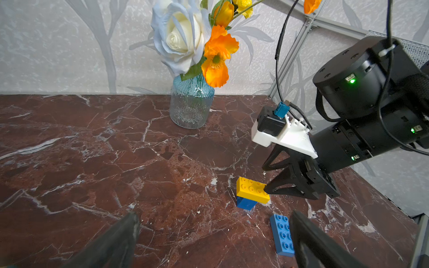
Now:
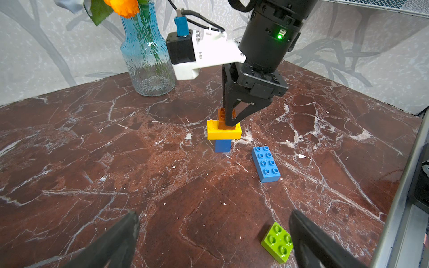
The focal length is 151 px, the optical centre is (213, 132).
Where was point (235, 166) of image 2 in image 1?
[254, 229]
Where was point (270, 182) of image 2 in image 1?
[285, 256]
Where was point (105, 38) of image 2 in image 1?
[156, 62]
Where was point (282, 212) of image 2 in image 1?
out of view
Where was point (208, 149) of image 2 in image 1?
[231, 201]
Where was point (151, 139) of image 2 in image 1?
[180, 174]
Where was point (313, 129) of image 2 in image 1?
[324, 208]
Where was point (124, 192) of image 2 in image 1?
[150, 227]
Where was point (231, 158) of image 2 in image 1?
[251, 217]
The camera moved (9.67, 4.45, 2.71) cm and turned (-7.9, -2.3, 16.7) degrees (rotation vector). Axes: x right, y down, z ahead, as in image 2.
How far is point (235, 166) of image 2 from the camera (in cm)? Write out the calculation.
Same point in image 1: (254, 229)
Lens distortion: small, but non-square pixels can throw off triangulation
Estimated depth ~ 29.7 cm
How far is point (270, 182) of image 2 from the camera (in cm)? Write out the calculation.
Same point in image 1: (285, 256)
Lens distortion: small, but non-square pixels can throw off triangulation
Estimated depth ~ 27.7 cm
